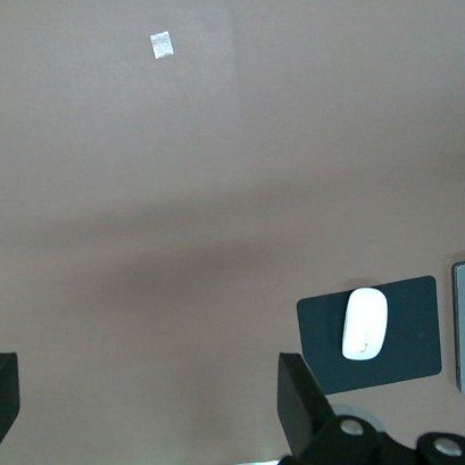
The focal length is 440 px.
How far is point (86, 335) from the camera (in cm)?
64.4
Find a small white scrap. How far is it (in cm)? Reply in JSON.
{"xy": [160, 46], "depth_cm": 56.8}
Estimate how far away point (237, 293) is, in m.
0.637
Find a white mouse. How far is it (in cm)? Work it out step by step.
Position in the image: (366, 324)
Edge pixels: (343, 324), (387, 324)
Size in the image = 387 - 343 = 44 px
Real size ≈ 6.2 cm
Distance from the camera = focal length · real size / size in the image = 440 · 6.2 / 44 = 62.0 cm
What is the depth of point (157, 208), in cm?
61.0
